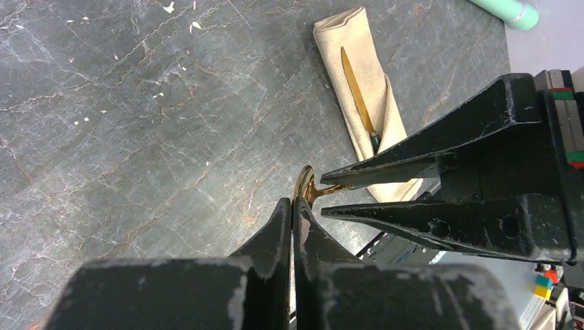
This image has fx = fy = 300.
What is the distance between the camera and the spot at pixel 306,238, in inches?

4

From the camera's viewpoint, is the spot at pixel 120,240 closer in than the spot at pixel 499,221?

Nope.

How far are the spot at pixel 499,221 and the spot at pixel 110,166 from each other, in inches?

11

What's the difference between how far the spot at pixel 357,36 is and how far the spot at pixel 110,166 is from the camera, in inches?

4

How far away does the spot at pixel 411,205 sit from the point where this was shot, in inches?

6

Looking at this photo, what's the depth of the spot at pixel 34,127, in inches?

9

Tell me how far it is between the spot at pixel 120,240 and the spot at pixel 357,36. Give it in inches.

13

